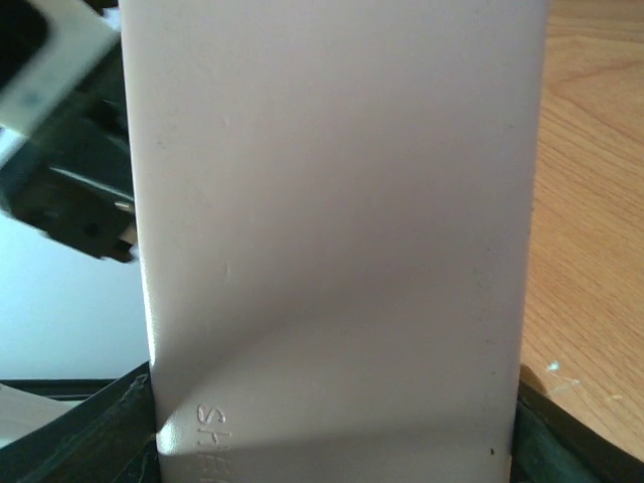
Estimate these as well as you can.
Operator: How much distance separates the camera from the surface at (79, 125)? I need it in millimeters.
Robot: ~127 millimeters
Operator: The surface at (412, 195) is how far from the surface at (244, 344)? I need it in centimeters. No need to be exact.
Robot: ~4 centimeters
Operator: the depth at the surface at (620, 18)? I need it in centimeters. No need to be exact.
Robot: ~22 centimeters
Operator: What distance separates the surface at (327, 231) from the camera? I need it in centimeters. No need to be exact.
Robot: ~7 centimeters
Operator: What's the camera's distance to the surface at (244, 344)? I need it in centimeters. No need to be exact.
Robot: ~7 centimeters
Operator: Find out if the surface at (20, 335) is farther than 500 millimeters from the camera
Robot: yes
